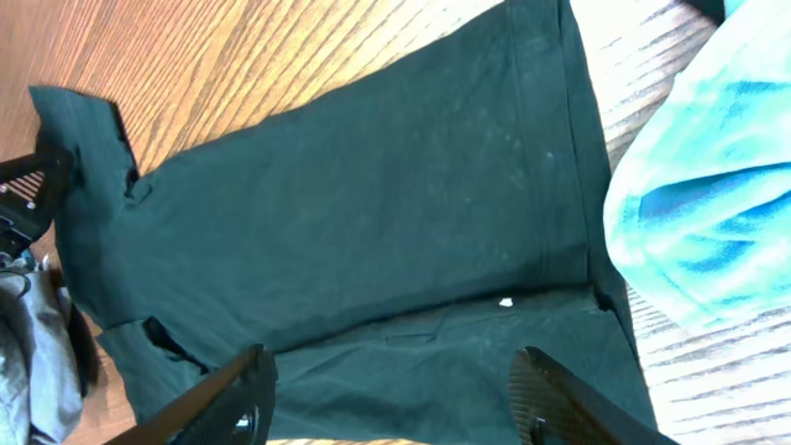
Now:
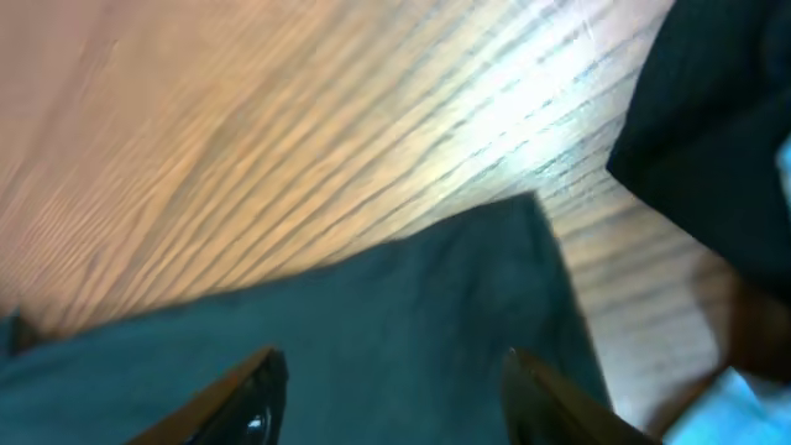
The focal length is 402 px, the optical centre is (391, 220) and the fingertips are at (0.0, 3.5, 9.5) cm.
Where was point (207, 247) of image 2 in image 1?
[259, 84]
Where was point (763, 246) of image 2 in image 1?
out of view
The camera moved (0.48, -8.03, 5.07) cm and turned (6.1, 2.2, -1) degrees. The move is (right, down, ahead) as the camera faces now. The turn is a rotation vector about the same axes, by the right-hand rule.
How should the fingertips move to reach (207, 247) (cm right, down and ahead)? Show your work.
Match in image 1: (259, 84)
Lens distortion: small
Corrected for the turn = (259, 84) rotated by (-6.1, -2.2, 1) degrees = (248, 126)
Parallax in y = 126 − 247 = -121 px
Pixels from centre = 126 − 220 = -94 px
Depth = (focal length × move down − pixels from centre × move ahead) ÷ parallax = (402 × (-8.03) − (-94) × 5.07) ÷ (-121) = (-3228.06 − (-476.58)) ÷ (-121) = -2751.48 ÷ (-121) = 22.7 cm
Right of the camera = (x − centre x) × depth ÷ focal length = (207 − 391) × 22.7 ÷ 402 = -10.4 cm
Down from the camera = (y − centre y) × depth ÷ focal length = (247 − 220) × 22.7 ÷ 402 = 1.5 cm
Offset = (right, down, depth) − fingertips = (-10.4, 1.5, 22.7) − (0.0, 3.5, 9.5) = (-10.4, -2.0, 13.2) cm
If I closed now, would that point be between the fingertips? no
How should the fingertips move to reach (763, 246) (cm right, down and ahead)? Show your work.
Match in image 1: out of view, so can't triangulate
Estimated depth ≈ 10.6 cm
Right of the camera = (x − centre x) × depth ÷ focal length = (763 − 391) × 10.6 ÷ 402 = 9.8 cm
Down from the camera = (y − centre y) × depth ÷ focal length = (246 − 220) × 10.6 ÷ 402 = 0.7 cm
Offset = (right, down, depth) − fingertips = (9.8, 0.7, 10.6) − (0.0, 3.5, 9.5) = (9.8, -2.8, 1.1) cm
If I closed now, would that point be between the fingertips? no
